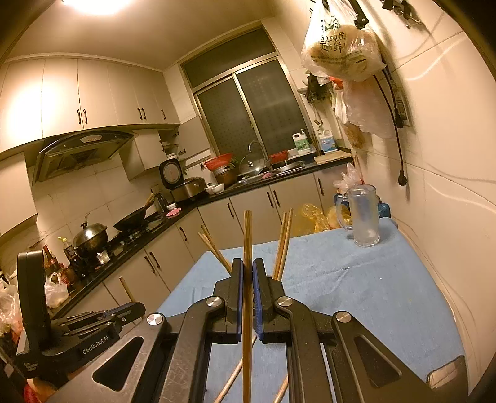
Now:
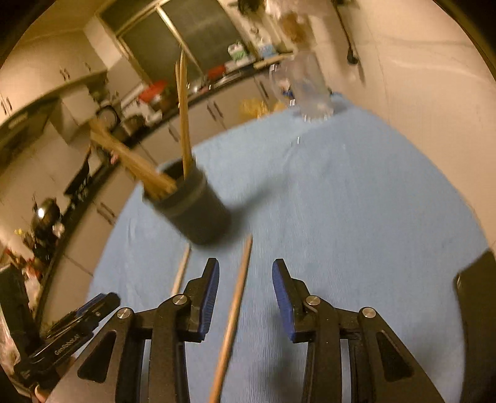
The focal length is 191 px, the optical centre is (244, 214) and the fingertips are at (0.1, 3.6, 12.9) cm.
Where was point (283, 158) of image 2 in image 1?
[335, 282]
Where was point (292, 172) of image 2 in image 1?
[340, 294]
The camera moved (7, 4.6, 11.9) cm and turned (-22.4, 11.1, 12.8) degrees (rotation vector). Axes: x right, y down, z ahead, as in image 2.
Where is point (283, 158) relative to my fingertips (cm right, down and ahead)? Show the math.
Match in image 1: (335, 282)
Lens distortion: too large to triangulate
Estimated depth ≈ 31.0 cm
Right of the camera ≈ 6.6 cm
Down from the camera ≈ -9.4 cm
From the fingertips = (right, down, depth) - fingertips = (6.6, -9.4, 31.0) - (0.1, 3.6, 12.9) = (6.5, -13.0, 18.1) cm
Between the fingers? no
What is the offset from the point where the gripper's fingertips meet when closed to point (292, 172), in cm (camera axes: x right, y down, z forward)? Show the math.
Match in image 1: (340, 294)
Lens distortion: too large to triangulate
Estimated depth ≈ 27.8 cm
Right of the camera ≈ 7.3 cm
Down from the camera ≈ -6.4 cm
From the fingertips = (right, down, depth) - fingertips = (7.3, -6.4, 27.8) - (0.1, 3.6, 12.9) = (7.2, -10.0, 14.9) cm
Between the fingers? no
